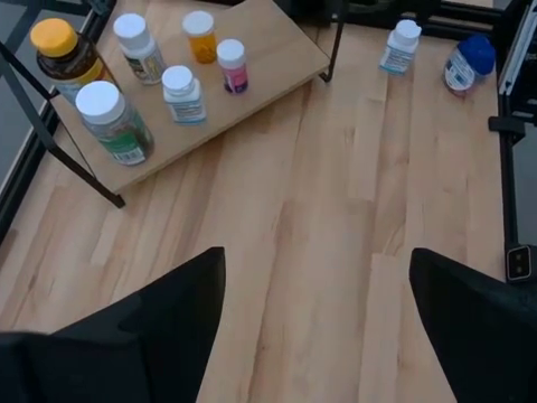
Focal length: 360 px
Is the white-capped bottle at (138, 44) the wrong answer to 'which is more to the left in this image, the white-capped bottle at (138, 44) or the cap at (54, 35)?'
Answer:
yes
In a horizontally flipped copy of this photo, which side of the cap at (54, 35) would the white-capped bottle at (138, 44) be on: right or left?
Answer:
left
